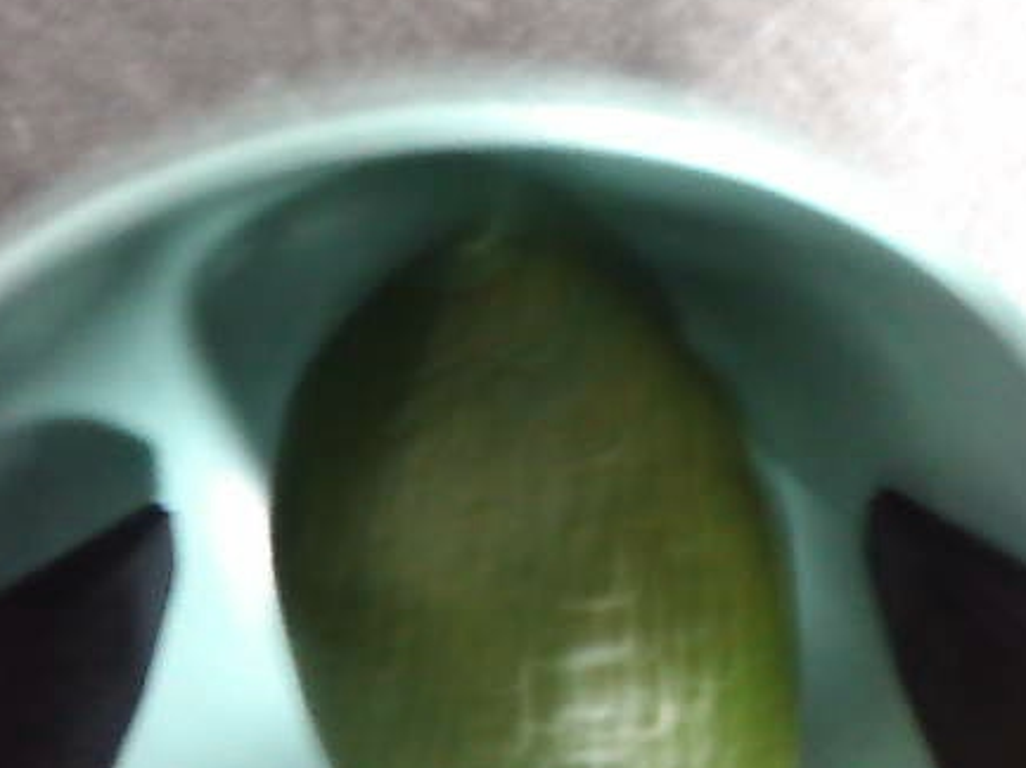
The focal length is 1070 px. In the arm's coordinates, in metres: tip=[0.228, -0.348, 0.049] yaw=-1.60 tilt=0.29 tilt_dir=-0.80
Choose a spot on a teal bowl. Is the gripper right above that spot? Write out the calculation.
Teal bowl: at (53, 387)
Spot straight below the gripper: (535, 527)
Error right in the image ~ -0.050 m
Error up in the image ~ 0.020 m
Image right, in the arm's axes = (cos(yaw), sin(yaw)) = (cos(-1.60), sin(-1.60)) = (-0.029, -1.000)
Image up, in the arm's axes = (-sin(yaw), cos(yaw)) = (1.000, -0.029)
Move = error right * image right + error up * image up = -0.050 * (-0.029, -1.000) + 0.020 * (1.000, -0.029) = (0.021, 0.049) m
New position = tip + move = (0.228, -0.348) + (0.021, 0.049) = (0.249, -0.299) m
Distance to move = sqrt(0.021**2 + 0.049**2) = 0.053 m
Lined up (within 0.02 m)? 0.053 >= 0.02, so no
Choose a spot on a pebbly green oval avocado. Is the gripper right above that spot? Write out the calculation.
Pebbly green oval avocado: at (527, 541)
Spot straight below the gripper: (535, 527)
Error right in the image ~ -0.006 m
Error up in the image ~ 0.012 m
Image right, in the arm's axes = (cos(yaw), sin(yaw)) = (cos(-1.60), sin(-1.60)) = (-0.029, -1.000)
Image up, in the arm's axes = (-sin(yaw), cos(yaw)) = (1.000, -0.029)
Move = error right * image right + error up * image up = -0.006 * (-0.029, -1.000) + 0.012 * (1.000, -0.029) = (0.012, 0.006) m
New position = tip + move = (0.228, -0.348) + (0.012, 0.006) = (0.240, -0.342) m
Distance to move = sqrt(0.012**2 + 0.006**2) = 0.013 m
Lined up (within 0.02 m)? 0.013 < 0.02, so yes
